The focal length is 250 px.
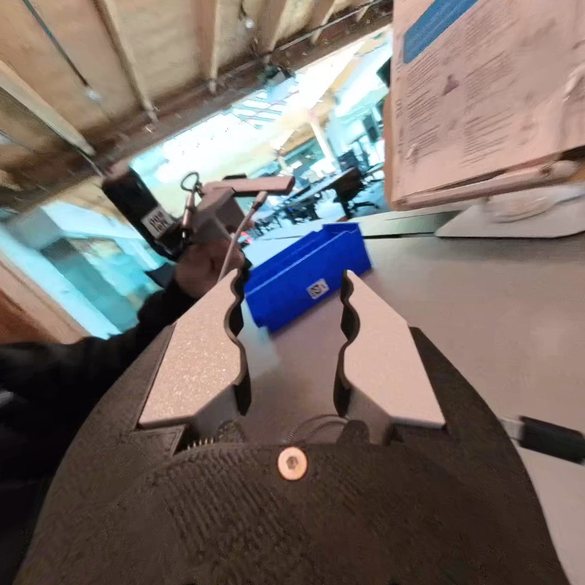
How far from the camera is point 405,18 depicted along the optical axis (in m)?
0.414

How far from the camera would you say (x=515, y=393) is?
19.9 cm

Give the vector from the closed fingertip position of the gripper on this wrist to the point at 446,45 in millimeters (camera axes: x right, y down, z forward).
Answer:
(223, -343, 203)

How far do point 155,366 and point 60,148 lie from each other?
6060 millimetres

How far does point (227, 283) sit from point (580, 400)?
10.09 inches

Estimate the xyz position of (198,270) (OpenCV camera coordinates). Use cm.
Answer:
(-12.3, -2.8, 32.0)

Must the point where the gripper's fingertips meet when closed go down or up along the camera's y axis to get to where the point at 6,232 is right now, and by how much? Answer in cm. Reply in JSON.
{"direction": "up", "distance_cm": 94.3}

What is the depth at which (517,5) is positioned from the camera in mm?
280

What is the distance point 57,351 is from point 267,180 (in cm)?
47.1

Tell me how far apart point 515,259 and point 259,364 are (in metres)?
0.416

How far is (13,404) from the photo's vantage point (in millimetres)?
344

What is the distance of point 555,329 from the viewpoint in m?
0.226

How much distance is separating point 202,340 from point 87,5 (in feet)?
14.066

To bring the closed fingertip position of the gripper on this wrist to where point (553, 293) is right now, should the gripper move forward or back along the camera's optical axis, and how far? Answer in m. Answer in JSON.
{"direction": "forward", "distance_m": 0.106}

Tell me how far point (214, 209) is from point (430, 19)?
458 mm

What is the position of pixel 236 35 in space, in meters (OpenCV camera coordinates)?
(-0.939, -4.291, 4.098)

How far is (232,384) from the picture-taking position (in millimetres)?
69

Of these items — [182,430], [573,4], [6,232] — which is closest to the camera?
[182,430]

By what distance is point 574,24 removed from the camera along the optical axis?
245 millimetres

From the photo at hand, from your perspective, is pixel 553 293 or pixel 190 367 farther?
pixel 553 293

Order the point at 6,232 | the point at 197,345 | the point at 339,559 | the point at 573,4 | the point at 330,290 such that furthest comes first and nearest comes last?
the point at 6,232, the point at 330,290, the point at 573,4, the point at 197,345, the point at 339,559

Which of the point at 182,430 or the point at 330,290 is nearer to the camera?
the point at 182,430

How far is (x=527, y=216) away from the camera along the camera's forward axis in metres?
0.386

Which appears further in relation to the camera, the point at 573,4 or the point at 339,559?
the point at 573,4

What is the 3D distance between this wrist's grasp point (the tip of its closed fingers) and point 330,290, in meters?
0.387

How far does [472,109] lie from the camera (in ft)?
1.098

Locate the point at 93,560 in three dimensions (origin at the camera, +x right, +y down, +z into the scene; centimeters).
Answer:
(-3.1, 4.2, 3.8)
